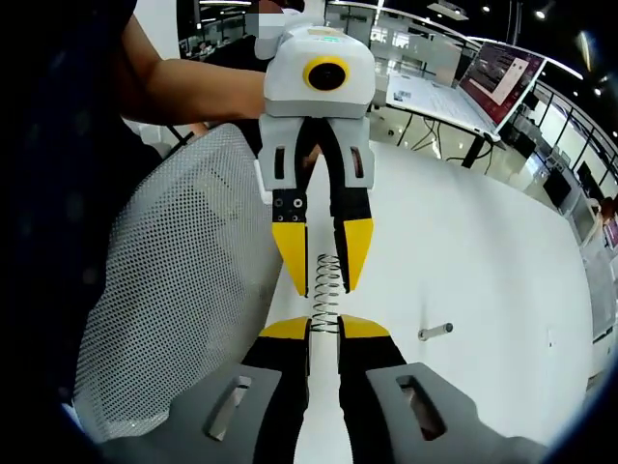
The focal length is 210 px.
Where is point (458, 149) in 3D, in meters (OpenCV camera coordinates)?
(1.771, -1.006, 1.998)

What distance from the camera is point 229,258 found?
0.723 ft

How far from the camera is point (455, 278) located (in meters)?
0.260

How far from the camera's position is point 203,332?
18.0 cm

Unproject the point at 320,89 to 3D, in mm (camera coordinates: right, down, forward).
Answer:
(2, -87, 107)

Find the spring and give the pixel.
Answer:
[327, 291]

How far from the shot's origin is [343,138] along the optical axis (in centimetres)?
13.9

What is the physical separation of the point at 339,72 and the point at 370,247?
0.238 m

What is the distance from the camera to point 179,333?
0.151 metres

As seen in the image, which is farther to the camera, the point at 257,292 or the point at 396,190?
the point at 396,190

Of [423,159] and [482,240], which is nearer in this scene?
[482,240]

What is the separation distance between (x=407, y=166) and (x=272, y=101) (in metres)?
0.386

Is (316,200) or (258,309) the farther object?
(316,200)

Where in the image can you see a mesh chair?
(175, 280)

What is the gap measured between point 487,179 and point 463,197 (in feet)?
0.641

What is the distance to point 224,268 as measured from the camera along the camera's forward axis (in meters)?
0.213

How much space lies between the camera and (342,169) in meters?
0.138

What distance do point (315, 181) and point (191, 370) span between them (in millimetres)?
353

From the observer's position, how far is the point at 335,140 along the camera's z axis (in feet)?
0.462
